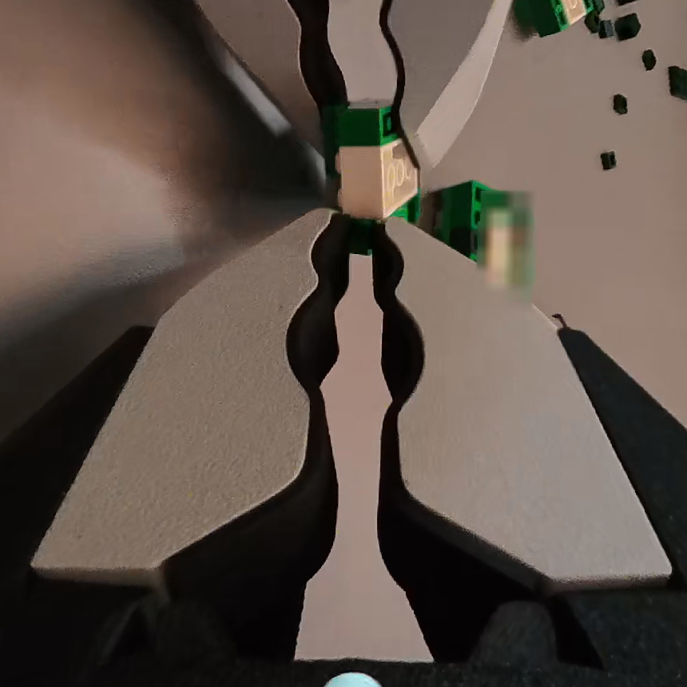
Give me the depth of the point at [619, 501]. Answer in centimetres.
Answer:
7.2 centimetres
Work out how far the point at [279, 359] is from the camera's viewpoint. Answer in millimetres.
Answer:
89 millimetres
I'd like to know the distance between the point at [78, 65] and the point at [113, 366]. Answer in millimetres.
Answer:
82 millimetres
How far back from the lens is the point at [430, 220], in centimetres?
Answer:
21.0 centimetres
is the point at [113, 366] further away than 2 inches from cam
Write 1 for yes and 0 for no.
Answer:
1
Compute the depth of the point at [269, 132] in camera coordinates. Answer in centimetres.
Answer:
16.7 centimetres
